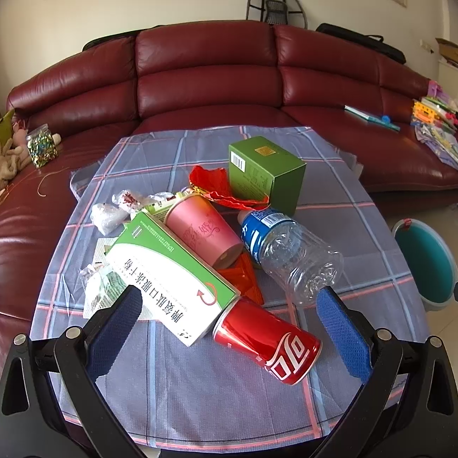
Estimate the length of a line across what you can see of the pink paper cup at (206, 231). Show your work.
Physical size ≈ 9.8 cm
Edge pixels: (177, 203), (235, 260)
Apparent size = sqrt((235 - 177)^2 + (260 - 203)^2) = 81 px
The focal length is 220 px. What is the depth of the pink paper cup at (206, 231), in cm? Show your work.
Distance = focal length * physical size / apparent size = 220 * 9.8 / 81 = 26.6 cm
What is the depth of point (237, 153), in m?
0.286
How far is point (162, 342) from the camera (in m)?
0.213
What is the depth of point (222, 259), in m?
0.239
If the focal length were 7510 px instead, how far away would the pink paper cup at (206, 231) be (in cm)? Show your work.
Distance = focal length * physical size / apparent size = 7510 * 9.8 / 81 = 908.6 cm
